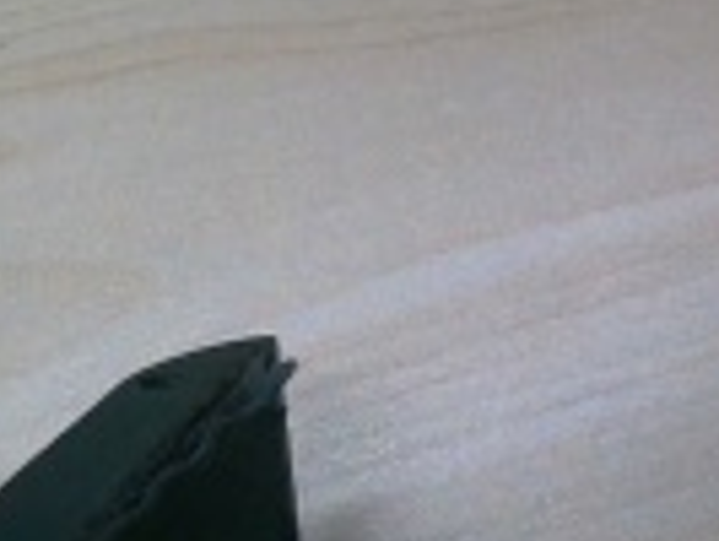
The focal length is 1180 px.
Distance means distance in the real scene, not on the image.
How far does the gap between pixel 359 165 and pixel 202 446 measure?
2.30 inches

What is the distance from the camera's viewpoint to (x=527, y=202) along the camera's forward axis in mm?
123

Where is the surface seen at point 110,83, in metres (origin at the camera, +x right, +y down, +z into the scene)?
(-0.026, -0.021, 0.143)

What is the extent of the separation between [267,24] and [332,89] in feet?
0.043

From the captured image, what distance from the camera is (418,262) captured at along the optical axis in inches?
4.81

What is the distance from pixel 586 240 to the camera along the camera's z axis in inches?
4.70

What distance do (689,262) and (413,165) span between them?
0.032 metres

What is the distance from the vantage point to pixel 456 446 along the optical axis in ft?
0.361

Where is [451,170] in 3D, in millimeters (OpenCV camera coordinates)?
(10, -11, 128)

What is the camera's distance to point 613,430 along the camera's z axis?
0.353ft

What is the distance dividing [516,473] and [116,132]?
61 mm

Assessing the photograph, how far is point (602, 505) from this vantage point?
0.341 ft

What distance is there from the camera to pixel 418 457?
0.110m

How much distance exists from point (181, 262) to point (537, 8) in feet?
0.163

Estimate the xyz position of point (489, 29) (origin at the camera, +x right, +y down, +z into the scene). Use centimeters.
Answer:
(1.5, -2.8, 13.7)

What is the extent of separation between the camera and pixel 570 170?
125 millimetres

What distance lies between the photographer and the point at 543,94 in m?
0.131
